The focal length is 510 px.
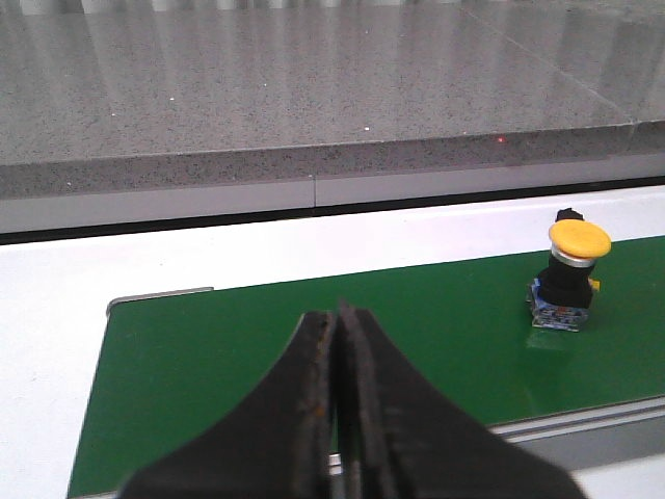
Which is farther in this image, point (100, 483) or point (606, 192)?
point (606, 192)

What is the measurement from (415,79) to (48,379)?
0.56 metres

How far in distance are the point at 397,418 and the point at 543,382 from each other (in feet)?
0.97

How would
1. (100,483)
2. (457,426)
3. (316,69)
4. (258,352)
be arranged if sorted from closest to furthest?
(457,426) < (100,483) < (258,352) < (316,69)

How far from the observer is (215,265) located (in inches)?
20.99

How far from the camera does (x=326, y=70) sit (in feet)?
2.43

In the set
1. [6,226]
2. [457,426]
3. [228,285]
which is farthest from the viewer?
[6,226]

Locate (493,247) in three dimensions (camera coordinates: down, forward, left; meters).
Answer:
(0.023, 0.557, -0.174)

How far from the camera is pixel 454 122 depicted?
59.6 cm

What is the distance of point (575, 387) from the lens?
1.064 ft

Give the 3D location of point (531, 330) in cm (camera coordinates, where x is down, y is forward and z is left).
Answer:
(7.4, 36.4, -14.1)

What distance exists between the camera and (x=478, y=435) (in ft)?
0.22

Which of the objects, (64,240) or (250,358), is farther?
(64,240)

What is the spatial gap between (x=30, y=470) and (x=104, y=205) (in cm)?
28.8

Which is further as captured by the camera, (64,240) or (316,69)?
(316,69)

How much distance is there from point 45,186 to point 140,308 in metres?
0.24

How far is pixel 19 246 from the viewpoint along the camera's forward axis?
1.830 ft

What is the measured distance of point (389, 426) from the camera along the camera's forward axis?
0.07 metres

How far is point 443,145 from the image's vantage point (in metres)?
0.57

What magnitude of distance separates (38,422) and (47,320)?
0.369ft

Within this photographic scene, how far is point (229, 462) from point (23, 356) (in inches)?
18.10

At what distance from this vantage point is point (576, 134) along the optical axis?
0.59 m

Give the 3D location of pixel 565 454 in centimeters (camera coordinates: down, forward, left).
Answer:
(14.8, 33.4, -15.1)
